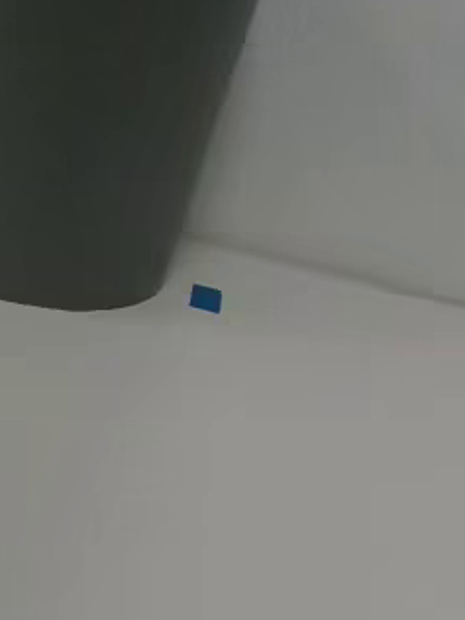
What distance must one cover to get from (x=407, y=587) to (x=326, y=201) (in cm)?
34.6

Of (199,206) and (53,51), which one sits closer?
(53,51)

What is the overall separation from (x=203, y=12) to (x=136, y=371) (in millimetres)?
167

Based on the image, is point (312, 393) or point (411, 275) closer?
point (312, 393)

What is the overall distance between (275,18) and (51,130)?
0.707 feet

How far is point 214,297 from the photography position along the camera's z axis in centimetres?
48.7

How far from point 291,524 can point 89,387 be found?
115mm

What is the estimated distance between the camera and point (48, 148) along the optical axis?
37.2cm

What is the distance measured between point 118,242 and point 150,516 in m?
0.18

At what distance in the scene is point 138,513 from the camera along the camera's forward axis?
277mm

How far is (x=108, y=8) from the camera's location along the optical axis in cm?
34.7

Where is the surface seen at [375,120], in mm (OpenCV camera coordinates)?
(97, -127, 551)

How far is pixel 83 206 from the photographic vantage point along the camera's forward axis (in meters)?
0.39

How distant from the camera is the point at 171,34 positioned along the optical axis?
36.5 cm

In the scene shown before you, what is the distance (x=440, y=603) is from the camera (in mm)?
275

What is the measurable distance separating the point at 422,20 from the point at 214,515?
1.234 ft

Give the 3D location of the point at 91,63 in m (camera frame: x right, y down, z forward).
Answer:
(-0.063, -0.108, 0.357)

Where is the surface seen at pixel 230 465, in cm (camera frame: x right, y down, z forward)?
(-0.1, 6.6, 32.1)

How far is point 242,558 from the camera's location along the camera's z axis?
0.27 m

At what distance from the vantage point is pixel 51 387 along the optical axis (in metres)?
0.34

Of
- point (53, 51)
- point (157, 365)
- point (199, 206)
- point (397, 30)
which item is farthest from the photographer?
point (199, 206)

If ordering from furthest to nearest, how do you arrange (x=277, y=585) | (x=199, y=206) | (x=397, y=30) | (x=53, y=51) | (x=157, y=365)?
(x=199, y=206)
(x=397, y=30)
(x=157, y=365)
(x=53, y=51)
(x=277, y=585)

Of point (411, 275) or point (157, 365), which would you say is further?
point (411, 275)
